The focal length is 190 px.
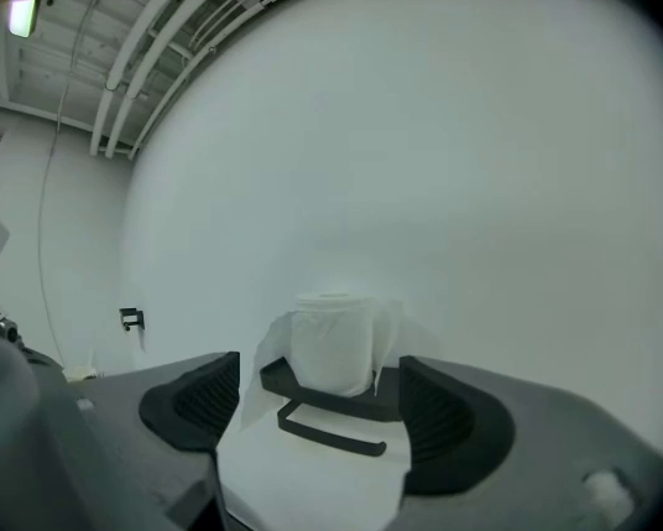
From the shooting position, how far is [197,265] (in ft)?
1.351

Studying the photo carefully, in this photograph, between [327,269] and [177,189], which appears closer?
[327,269]

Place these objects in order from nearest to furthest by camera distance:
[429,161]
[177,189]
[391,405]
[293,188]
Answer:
1. [391,405]
2. [429,161]
3. [293,188]
4. [177,189]

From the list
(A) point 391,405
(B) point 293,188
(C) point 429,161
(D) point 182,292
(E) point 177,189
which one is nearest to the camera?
(A) point 391,405

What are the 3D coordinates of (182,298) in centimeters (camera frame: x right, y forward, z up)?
(-42.9, 44.1, -9.8)

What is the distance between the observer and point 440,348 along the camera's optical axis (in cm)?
20.5

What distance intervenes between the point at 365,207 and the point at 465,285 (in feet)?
0.529

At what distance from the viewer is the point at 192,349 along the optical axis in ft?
1.350

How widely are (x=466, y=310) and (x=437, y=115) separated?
271mm

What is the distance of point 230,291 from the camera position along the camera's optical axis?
34.9cm

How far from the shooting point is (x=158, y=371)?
44 mm

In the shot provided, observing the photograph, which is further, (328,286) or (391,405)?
(328,286)

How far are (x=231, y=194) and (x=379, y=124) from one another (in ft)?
1.080

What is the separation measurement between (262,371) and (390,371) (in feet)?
0.514

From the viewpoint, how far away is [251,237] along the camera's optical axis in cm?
33.4

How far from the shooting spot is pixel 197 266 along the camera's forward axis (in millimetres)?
411

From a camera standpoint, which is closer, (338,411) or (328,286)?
(338,411)

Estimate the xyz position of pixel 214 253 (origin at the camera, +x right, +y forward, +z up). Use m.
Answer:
(-0.268, 0.382, 0.029)

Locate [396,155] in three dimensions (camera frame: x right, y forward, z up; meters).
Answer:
(0.094, 0.239, 0.155)

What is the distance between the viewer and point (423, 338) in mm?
214

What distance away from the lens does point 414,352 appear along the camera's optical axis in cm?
21.6

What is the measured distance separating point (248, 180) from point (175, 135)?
32.35 inches

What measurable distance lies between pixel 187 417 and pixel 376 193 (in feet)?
0.909
